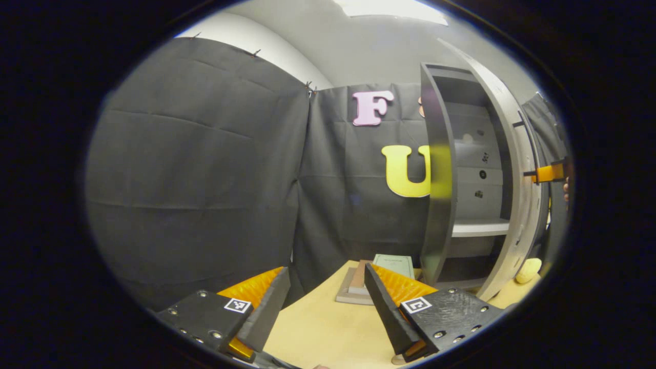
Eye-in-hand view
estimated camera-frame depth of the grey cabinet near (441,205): 430 millimetres
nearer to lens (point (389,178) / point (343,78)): point (389,178)
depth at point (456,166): 324 millimetres
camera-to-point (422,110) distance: 830 millimetres
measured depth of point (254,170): 763 millimetres
